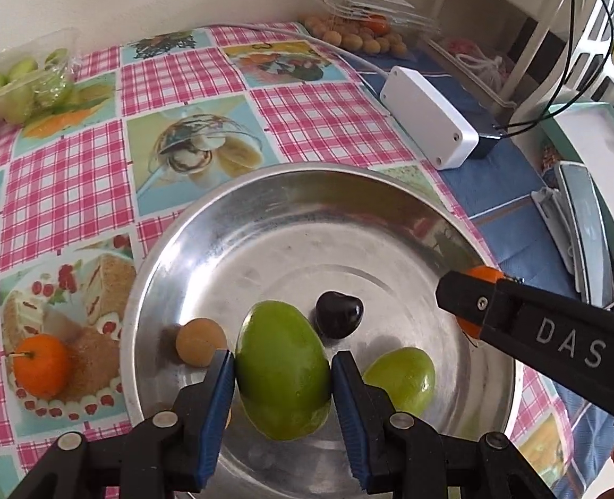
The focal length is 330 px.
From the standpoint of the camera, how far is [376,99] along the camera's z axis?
0.328 m

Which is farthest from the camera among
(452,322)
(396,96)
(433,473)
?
(396,96)

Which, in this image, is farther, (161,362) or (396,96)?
(396,96)

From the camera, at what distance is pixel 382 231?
228 mm

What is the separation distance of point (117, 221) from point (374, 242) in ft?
0.596

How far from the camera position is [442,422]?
0.172 metres

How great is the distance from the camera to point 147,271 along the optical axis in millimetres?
154

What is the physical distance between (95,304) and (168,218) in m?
0.076

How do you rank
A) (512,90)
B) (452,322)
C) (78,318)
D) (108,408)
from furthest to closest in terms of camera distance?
(512,90), (452,322), (78,318), (108,408)

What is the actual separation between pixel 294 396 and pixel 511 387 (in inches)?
5.79

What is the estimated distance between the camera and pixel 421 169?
281 millimetres

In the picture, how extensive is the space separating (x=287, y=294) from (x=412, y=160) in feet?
0.590

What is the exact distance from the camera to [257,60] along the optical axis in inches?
12.94

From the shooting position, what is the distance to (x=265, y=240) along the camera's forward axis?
0.211m

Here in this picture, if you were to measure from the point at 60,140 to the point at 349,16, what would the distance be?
13.18 inches

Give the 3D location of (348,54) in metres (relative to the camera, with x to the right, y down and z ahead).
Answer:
(0.054, -0.235, 0.341)

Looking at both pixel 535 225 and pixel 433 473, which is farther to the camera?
pixel 535 225

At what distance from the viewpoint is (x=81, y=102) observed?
256 millimetres

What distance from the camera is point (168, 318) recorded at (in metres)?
0.161

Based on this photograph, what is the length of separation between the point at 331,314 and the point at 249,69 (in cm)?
27.6

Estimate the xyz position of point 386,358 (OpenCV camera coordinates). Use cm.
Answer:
(4.3, 5.7, 16.3)

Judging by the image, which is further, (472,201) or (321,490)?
(472,201)

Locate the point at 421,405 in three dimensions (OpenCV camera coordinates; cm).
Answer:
(6.1, 7.9, 14.8)
